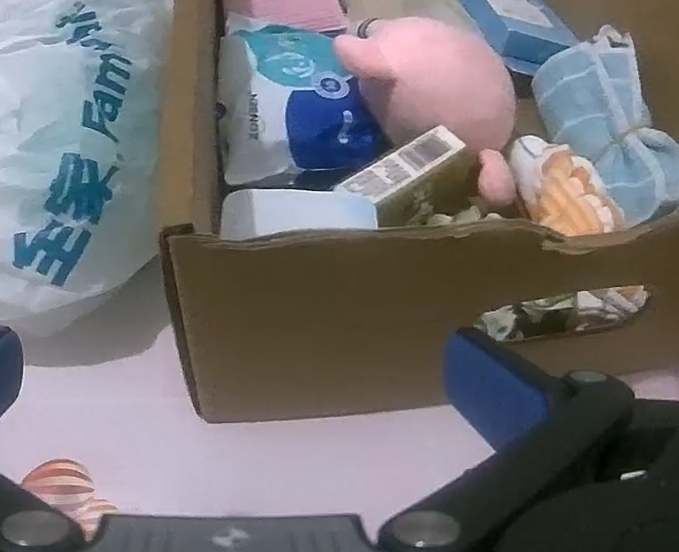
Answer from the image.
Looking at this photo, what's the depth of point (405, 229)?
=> It's about 17.8 cm away.
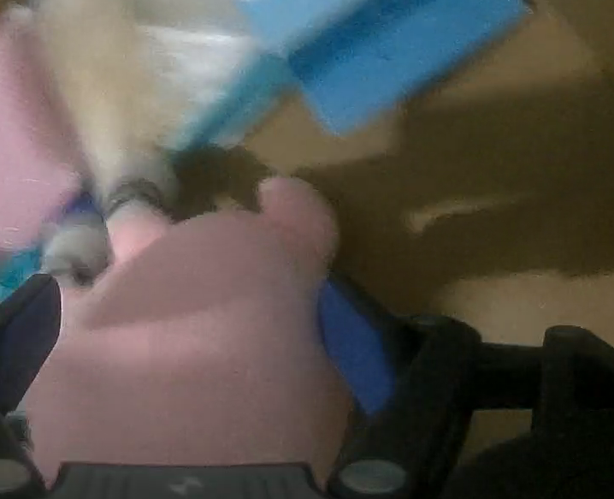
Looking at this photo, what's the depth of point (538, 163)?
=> It's about 17.6 cm away.
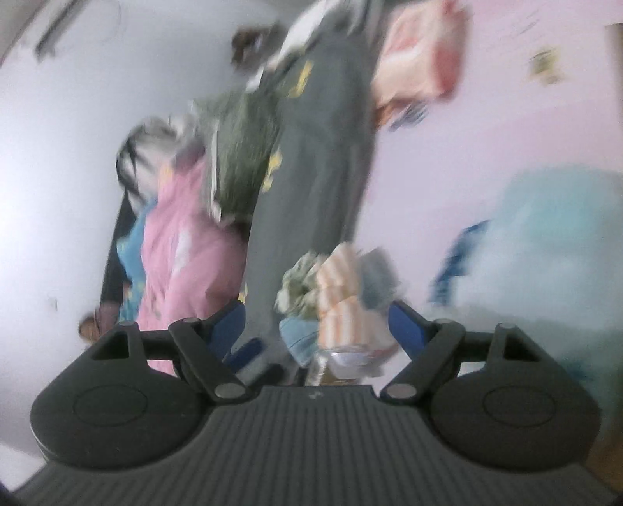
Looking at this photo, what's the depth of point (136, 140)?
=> It's about 125.4 cm away.
